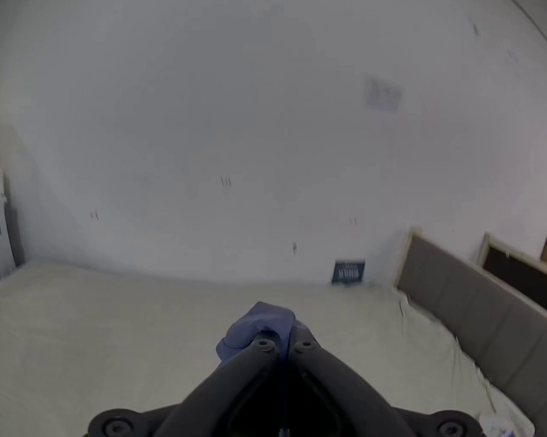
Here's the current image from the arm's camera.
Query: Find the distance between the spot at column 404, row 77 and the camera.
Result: 95.7 centimeters
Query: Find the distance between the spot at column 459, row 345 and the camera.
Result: 63.2 centimeters
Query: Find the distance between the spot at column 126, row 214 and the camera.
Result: 97.2 centimeters
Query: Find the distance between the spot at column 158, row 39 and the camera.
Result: 78.3 centimeters
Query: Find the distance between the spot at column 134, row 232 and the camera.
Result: 99.8 centimeters
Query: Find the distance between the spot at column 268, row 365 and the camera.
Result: 7.6 centimeters
